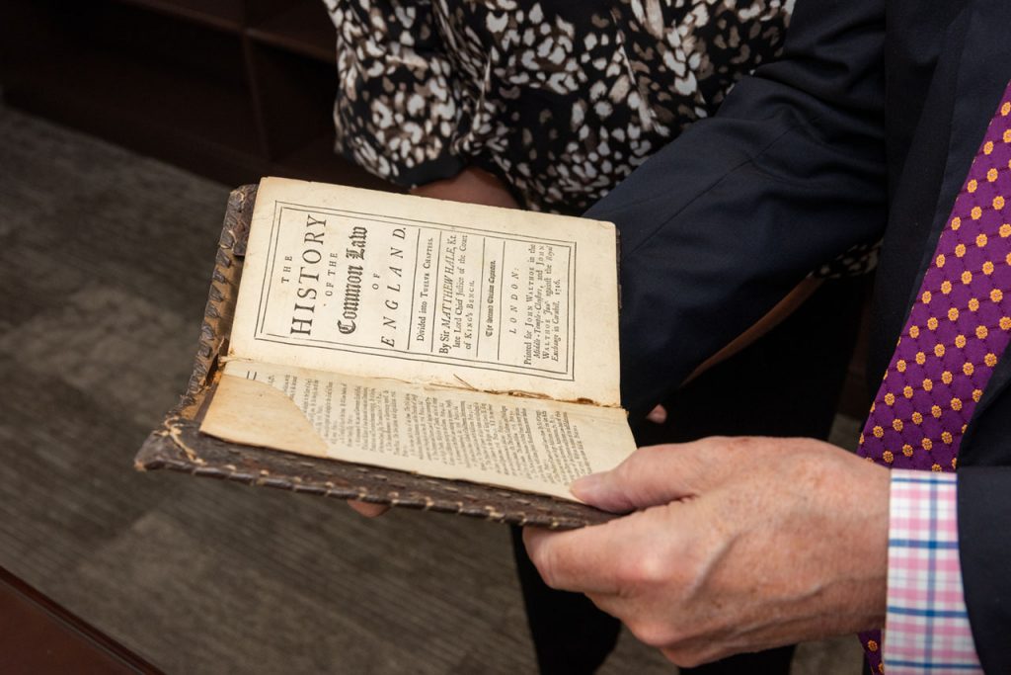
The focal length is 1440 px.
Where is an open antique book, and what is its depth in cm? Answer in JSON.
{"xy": [405, 352], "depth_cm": 67.7}
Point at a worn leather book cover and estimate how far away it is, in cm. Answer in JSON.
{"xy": [304, 468], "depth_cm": 59.2}
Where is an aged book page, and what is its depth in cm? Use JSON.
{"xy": [419, 428], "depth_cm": 63.5}
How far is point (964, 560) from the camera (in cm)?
56.8
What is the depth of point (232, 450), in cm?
59.5
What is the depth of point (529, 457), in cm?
63.3
